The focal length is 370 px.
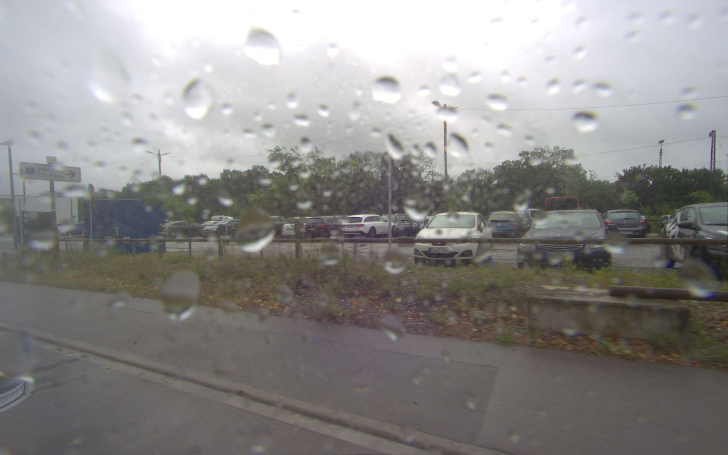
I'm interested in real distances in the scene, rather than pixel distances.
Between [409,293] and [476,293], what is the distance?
1070 millimetres

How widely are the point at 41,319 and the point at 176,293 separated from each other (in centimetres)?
200

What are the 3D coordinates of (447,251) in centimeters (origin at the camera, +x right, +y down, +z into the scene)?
(199, 39, 896)

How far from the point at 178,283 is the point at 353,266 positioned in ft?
12.8

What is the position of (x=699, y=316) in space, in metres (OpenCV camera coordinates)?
(3.99, 0.94, 4.44)

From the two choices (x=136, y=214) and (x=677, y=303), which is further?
(x=136, y=214)

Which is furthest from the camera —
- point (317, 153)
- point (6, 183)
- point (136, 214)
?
point (136, 214)

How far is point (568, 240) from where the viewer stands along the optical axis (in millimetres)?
6960

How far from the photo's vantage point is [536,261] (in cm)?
704

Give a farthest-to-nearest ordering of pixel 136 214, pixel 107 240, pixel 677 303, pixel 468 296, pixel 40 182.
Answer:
pixel 136 214 → pixel 107 240 → pixel 40 182 → pixel 468 296 → pixel 677 303

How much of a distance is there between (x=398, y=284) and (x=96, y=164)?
1241cm

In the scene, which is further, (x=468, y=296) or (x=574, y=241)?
(x=574, y=241)

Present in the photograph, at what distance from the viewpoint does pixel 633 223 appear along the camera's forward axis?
54.3 feet

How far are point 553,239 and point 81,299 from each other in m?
9.32

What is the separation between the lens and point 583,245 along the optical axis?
7.00 m

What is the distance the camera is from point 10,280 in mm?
10413

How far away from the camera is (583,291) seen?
4821 millimetres

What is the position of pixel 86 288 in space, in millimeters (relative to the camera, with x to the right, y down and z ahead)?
(-6330, 1190, 8483)

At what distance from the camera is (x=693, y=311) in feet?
12.7

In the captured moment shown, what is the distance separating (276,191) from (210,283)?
96.1 inches

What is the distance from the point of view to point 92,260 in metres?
11.7

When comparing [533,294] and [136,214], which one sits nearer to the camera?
[533,294]

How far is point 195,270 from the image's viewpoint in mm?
8300
